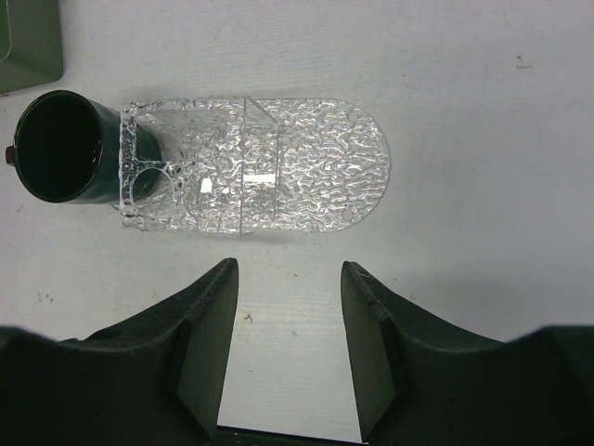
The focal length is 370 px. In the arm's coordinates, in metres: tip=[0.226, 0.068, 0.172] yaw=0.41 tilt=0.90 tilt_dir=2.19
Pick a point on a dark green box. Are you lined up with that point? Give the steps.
Dark green box: pixel (32, 62)
Where the gripper would land if lowered vertically: (341, 244)
Gap right in the picture ≈ -0.299 m
Gap up in the picture ≈ 0.173 m
Picture right, in the arm's axes = (cos(yaw), sin(yaw)) = (cos(0.41), sin(0.41)) = (0.917, 0.399)
Picture up, in the arm's axes = (-sin(yaw), cos(yaw)) = (-0.399, 0.917)
Move = gap right × picture right + gap up × picture up = -0.299 × (0.917, 0.399) + 0.173 × (-0.399, 0.917) = (-0.343, 0.039) m
Goal = tip + move = (0.226, 0.068) + (-0.343, 0.039) = (-0.117, 0.107) m
Distance to move = √((-0.343)² + 0.039²) = 0.345 m
Lined up (within 0.02 m)? 0.345 ≥ 0.02, so no
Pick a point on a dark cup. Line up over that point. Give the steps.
Dark cup: pixel (65, 157)
Where the gripper would land if lowered vertically: (341, 244)
Gap right in the picture ≈ -0.251 m
Gap up in the picture ≈ 0.077 m
Picture right, in the arm's axes = (cos(yaw), sin(yaw)) = (cos(0.41), sin(0.41)) = (0.917, 0.399)
Picture up, in the arm's axes = (-sin(yaw), cos(yaw)) = (-0.399, 0.917)
Move = gap right × picture right + gap up × picture up = -0.251 × (0.917, 0.399) + 0.077 × (-0.399, 0.917) = (-0.261, -0.030) m
Goal = tip + move = (0.226, 0.068) + (-0.261, -0.030) = (-0.035, 0.038) m
Distance to move = √((-0.261)² + (-0.030)²) = 0.263 m
Lined up already (within 0.02 m)? 0.263 ≥ 0.02, so no
